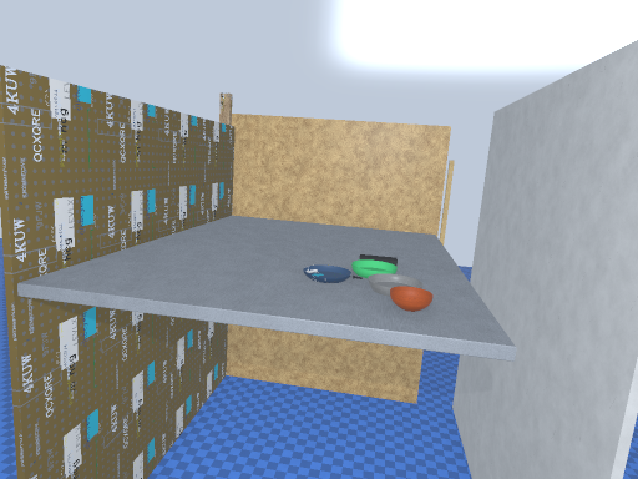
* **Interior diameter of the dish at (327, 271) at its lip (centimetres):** 12.8
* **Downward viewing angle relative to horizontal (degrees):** 10
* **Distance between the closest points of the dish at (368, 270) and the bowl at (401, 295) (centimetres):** 16.6
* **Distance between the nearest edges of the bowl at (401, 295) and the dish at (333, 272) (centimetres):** 16.1
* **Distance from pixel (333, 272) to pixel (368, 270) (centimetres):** 10.1
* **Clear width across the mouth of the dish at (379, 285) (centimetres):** 13.3
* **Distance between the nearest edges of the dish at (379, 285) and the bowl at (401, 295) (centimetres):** 2.0
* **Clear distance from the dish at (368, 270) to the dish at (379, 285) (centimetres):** 1.1
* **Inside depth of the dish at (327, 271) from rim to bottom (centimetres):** 1.5
